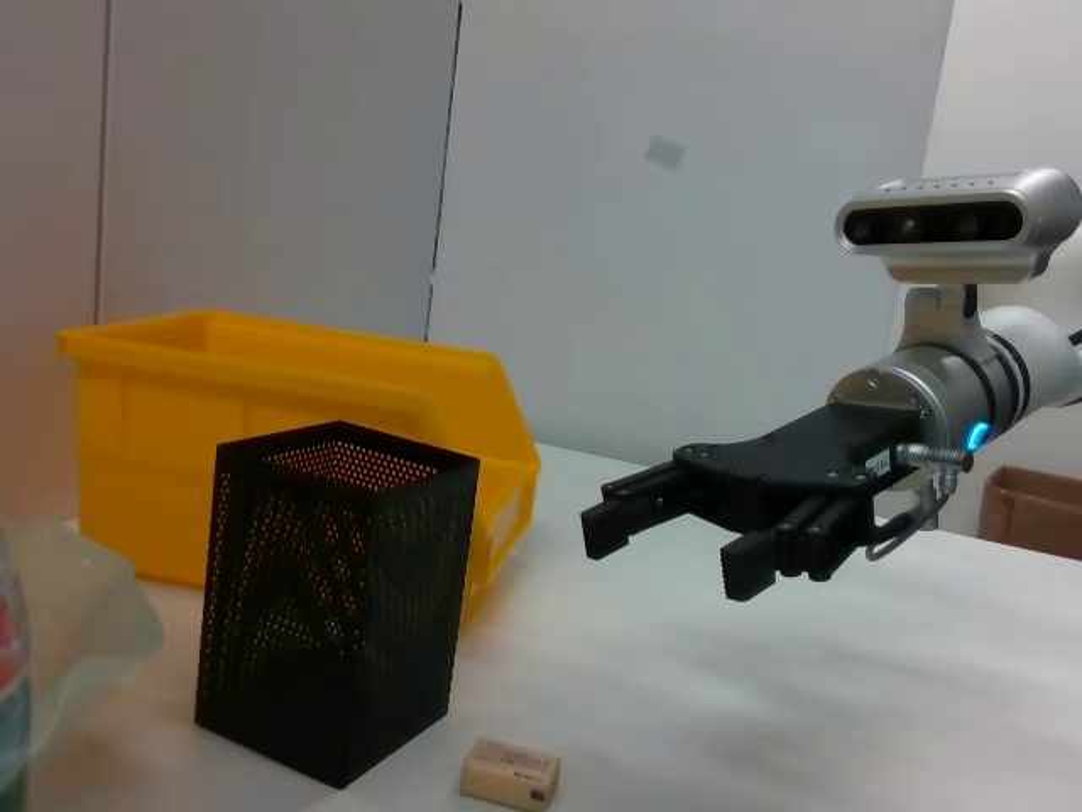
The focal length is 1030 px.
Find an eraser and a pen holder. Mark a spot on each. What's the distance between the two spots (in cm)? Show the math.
Eraser: at (513, 777), depth ≈ 36.6 cm
Pen holder: at (340, 523), depth ≈ 35.2 cm
Gap across the image ≈ 10.8 cm
Depth gap = 36.6 − 35.2 = 1.4 cm
Straight-line distance = √(gap across the image² + depth gap²) = √(10.8² + 1.4²) = 10.9 cm
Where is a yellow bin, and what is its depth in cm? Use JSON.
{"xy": [181, 384], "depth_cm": 48.8}
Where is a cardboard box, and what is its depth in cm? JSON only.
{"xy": [1032, 511], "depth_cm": 258.5}
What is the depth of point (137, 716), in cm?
39.8
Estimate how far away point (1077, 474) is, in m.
2.63
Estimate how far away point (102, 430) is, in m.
0.50
